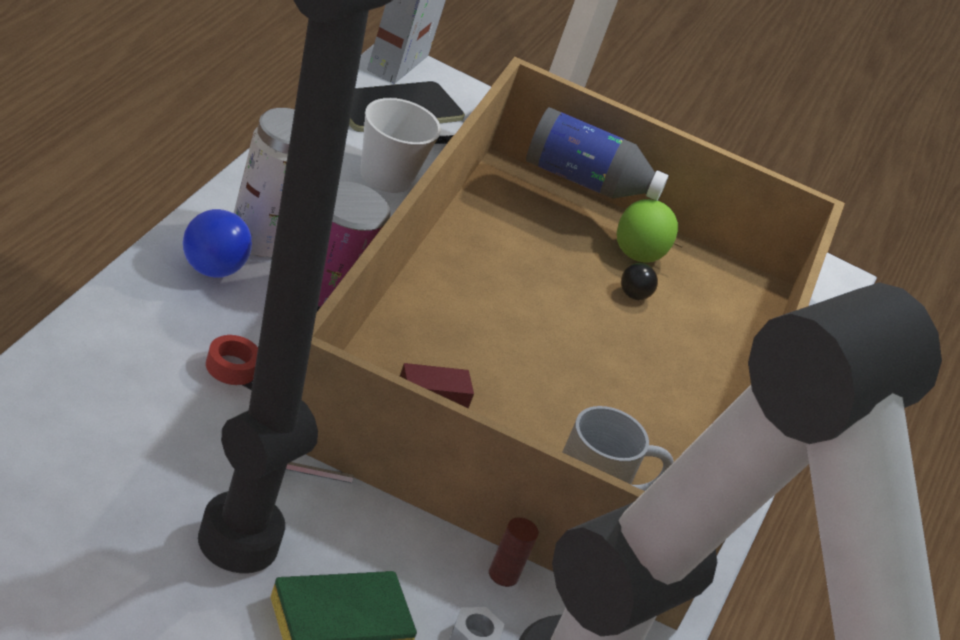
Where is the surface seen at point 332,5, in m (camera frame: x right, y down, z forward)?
(-0.097, -0.207, 1.183)

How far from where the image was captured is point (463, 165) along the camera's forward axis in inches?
76.25

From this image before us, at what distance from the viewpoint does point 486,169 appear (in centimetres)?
203.9

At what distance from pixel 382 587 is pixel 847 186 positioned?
88.54 inches

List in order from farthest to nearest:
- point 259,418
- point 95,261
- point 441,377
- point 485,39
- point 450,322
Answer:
point 485,39, point 95,261, point 450,322, point 441,377, point 259,418

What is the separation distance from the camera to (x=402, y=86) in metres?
2.116

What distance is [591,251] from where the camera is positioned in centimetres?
197.4

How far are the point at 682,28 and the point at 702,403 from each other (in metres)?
2.148

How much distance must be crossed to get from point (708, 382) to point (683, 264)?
199mm

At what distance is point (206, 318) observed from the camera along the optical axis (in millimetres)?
1712

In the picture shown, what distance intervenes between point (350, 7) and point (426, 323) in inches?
25.27

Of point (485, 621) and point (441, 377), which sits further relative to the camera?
point (441, 377)

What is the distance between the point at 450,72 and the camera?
218.9cm

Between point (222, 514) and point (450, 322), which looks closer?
point (222, 514)

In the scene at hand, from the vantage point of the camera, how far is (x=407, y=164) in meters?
1.928

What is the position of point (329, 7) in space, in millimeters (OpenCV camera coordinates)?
(-99, -206, 1185)

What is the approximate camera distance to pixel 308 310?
1340 mm
